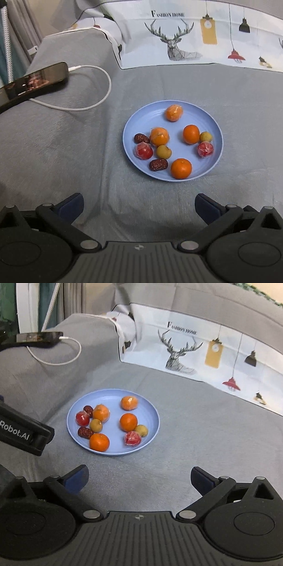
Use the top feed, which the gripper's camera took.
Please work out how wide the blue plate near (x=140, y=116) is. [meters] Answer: ~0.203m
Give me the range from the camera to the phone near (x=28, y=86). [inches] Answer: ~9.0in
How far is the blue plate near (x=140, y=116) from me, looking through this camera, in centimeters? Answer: ~37.7cm
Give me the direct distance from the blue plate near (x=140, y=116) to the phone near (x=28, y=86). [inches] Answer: ~9.6in
